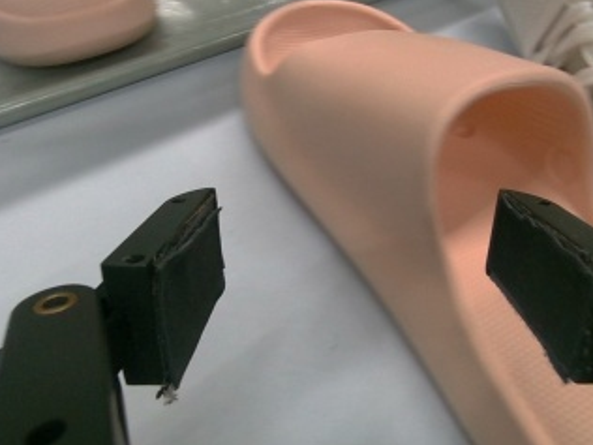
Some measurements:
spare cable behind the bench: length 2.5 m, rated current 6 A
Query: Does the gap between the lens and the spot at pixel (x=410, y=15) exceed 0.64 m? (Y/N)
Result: N
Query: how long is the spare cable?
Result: 2.5 m
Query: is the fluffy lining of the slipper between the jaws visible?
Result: There's no fluffy lining, the inside of that slipper is smooth to lightly textured and looks like foam or rubber.
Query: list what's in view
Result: A large peach slipper, part of another peach item on a grey edge or tray, a white surface, a pale item at the top right corner, and two black gripper jaws.
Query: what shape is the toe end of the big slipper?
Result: rounded
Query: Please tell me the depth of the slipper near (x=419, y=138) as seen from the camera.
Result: 0.112 m
